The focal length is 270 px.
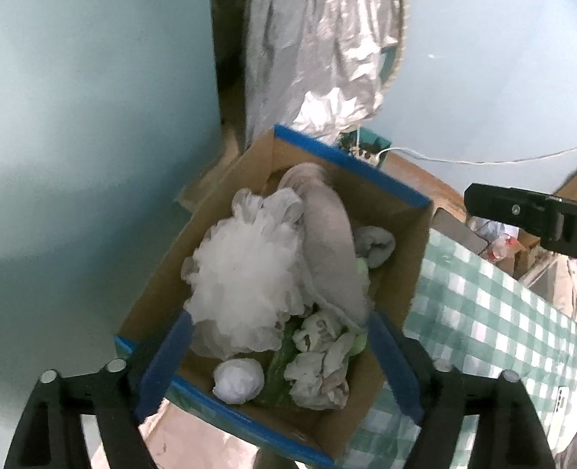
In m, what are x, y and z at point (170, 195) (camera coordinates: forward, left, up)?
(0.317, 0.153, 0.052)

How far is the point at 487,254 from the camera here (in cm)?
104.6

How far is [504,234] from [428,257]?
105.7cm

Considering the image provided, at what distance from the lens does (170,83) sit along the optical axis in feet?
0.70

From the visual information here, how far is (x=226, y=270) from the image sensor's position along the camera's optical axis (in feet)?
0.74

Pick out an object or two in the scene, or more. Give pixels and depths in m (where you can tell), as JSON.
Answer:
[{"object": "green checked table", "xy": [487, 307], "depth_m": 0.351}, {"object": "white ball", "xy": [238, 380], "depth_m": 0.205}, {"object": "long grey plush", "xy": [332, 250], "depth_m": 0.222}, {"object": "white mesh sponge", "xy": [246, 276]}, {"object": "rolled grey sock", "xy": [375, 244], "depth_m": 0.334}, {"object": "cardboard box", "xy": [399, 268], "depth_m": 0.304}]

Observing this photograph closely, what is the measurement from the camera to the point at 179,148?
0.938 ft

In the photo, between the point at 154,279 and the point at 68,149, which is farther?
the point at 154,279

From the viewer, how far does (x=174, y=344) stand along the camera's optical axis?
0.286 feet

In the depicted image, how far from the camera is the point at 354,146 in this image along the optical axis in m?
1.32

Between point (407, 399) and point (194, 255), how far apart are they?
21.3cm

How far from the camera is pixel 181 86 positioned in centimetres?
22.8

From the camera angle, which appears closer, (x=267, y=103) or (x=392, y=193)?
(x=392, y=193)

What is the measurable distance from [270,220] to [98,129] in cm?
18.3

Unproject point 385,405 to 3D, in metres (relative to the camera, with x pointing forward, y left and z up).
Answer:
(0.277, -0.130, -0.223)

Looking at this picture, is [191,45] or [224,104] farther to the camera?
[224,104]

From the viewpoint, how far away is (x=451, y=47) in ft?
2.40

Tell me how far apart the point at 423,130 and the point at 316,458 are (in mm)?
1396
